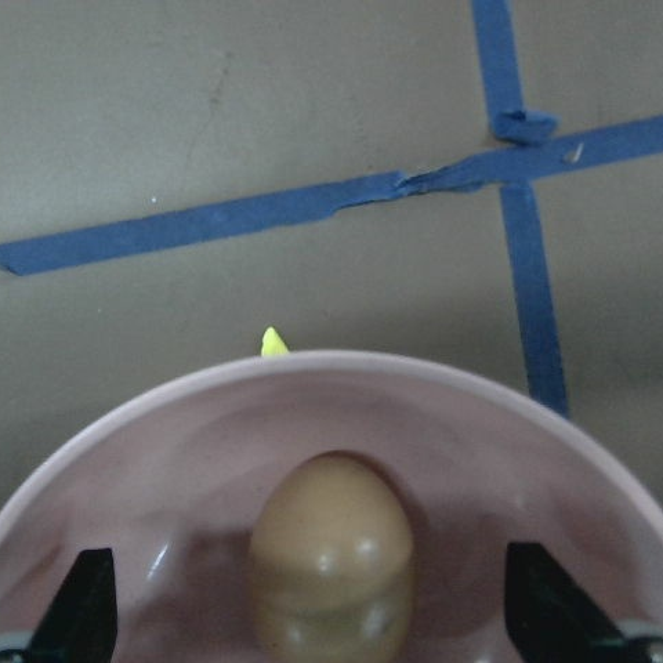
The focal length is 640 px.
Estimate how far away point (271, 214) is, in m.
0.18
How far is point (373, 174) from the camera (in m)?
0.18
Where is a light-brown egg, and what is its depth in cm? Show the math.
Position in the image: (330, 546)
Endpoints: (249, 558), (410, 558)
Size in pixels = 410 - 249 = 161 px
Actual size ≈ 4.0 cm
Distance = focal length × actual size / size in pixels = 640 × 4.0 / 161 = 15.9 cm
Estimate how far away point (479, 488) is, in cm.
16.1
